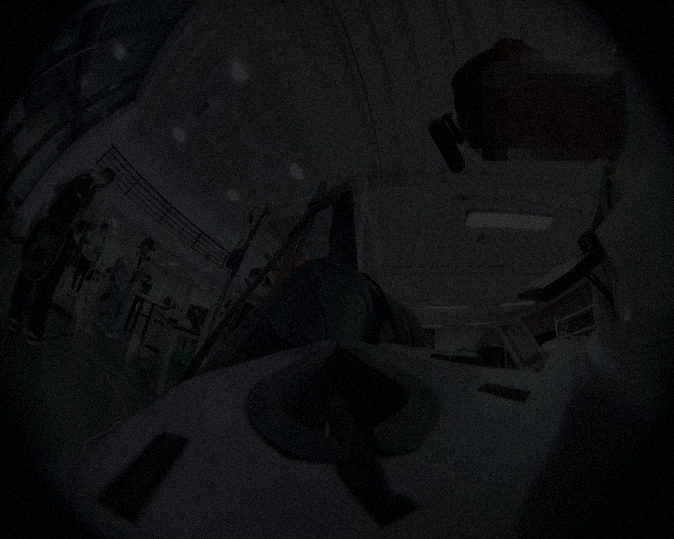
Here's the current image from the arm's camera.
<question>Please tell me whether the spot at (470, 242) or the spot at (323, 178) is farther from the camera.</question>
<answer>the spot at (470, 242)</answer>
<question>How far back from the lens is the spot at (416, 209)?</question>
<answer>1.78m</answer>
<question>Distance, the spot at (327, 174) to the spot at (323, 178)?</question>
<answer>0.04m</answer>
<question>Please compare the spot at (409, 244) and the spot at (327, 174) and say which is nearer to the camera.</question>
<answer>the spot at (327, 174)</answer>
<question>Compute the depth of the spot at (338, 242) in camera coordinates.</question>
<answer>0.36m</answer>
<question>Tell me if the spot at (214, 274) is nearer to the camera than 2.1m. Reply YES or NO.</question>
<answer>NO</answer>
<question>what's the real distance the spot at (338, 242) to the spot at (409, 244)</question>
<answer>2.41m</answer>
